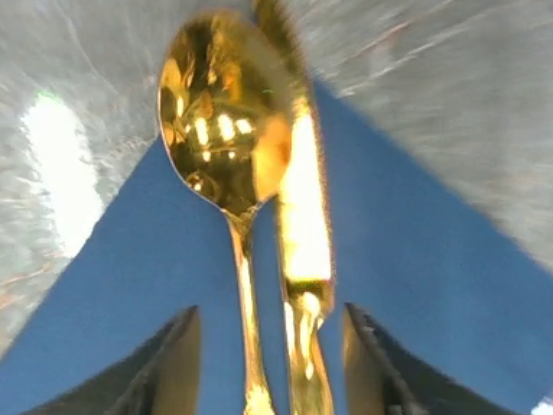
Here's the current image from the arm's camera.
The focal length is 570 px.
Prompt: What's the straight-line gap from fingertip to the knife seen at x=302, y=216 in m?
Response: 0.062 m

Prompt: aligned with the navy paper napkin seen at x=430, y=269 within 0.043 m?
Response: No

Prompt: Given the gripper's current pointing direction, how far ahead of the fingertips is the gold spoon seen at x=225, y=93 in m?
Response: 0.060 m

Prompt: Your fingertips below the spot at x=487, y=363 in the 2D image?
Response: No

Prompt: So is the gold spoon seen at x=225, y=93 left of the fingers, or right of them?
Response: Left

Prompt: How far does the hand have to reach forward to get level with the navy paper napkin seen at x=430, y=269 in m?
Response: 0.054 m

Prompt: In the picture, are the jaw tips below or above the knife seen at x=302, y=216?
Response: Below

